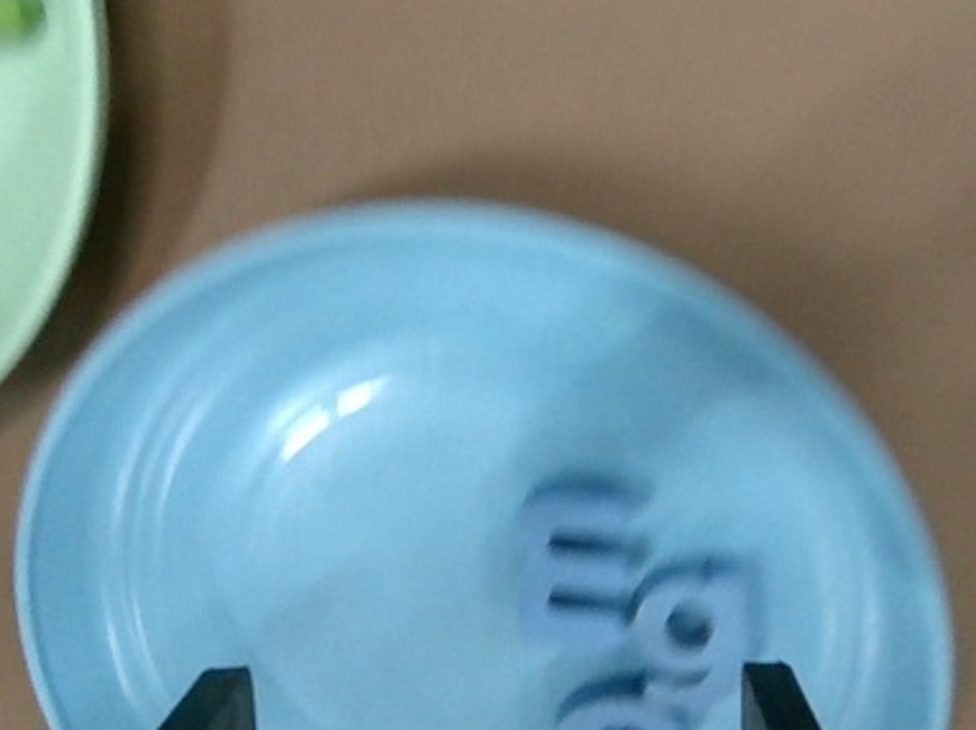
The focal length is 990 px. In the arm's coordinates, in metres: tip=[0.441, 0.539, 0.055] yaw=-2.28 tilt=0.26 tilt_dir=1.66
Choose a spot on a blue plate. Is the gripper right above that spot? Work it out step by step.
Blue plate: pixel (471, 470)
Going straight down, the gripper lands at: (552, 549)
Offset right in the image ≈ -0.017 m
Offset up in the image ≈ 0.016 m
Image right, in the arm's axes = (cos(yaw), sin(yaw)) = (cos(-2.28), sin(-2.28)) = (-0.651, -0.759)
Image up, in the arm's axes = (-sin(yaw), cos(yaw)) = (0.759, -0.651)
Move = offset right · image right + offset up · image up = -0.017 · (-0.651, -0.759) + 0.016 · (0.759, -0.651) = (0.023, 0.002) m
Goal = tip + move = (0.441, 0.539) + (0.023, 0.002) = (0.464, 0.541) m
Length of the move = √(0.023² + 0.002²) = 0.023 m
Lined up (within 0.02 m)? 0.023 ≥ 0.02, so no
